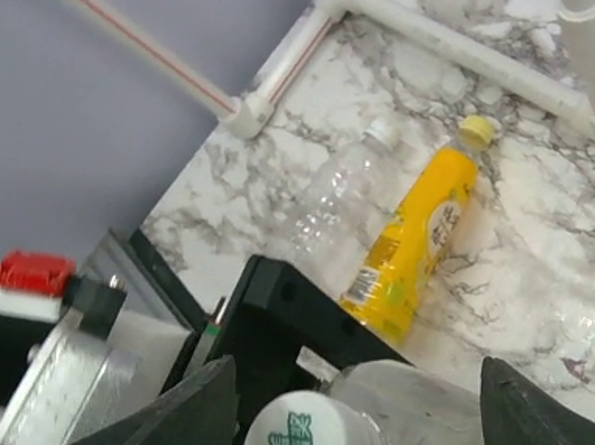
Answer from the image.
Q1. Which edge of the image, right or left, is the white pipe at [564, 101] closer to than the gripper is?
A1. right

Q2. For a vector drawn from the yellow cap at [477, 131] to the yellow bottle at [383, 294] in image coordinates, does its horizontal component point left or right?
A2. left

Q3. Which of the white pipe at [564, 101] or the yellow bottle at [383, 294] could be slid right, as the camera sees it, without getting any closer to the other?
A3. the white pipe

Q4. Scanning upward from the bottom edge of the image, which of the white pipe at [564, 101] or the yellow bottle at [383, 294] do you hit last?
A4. the white pipe

